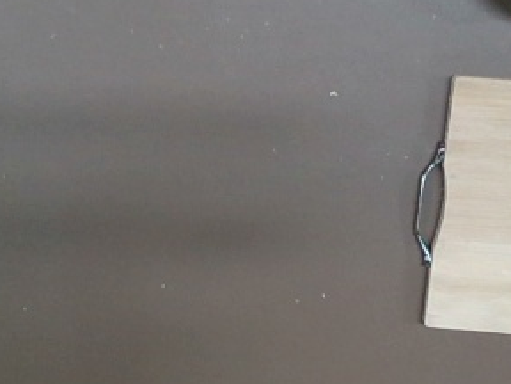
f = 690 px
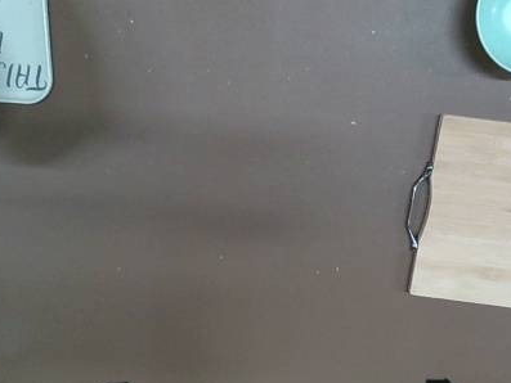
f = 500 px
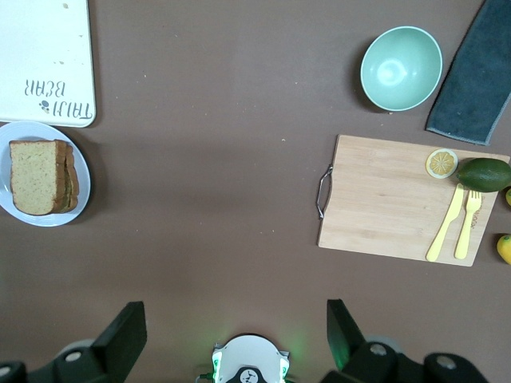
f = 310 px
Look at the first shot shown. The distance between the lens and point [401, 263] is 64.5 centimetres.
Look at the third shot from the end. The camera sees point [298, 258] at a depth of 65.7 centimetres.
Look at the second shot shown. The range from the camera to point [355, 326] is 67.2 centimetres.
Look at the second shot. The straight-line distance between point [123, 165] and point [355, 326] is 37.9 centimetres.
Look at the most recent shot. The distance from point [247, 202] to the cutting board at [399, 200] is 30.9 centimetres.
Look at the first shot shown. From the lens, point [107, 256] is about 68.2 centimetres away.
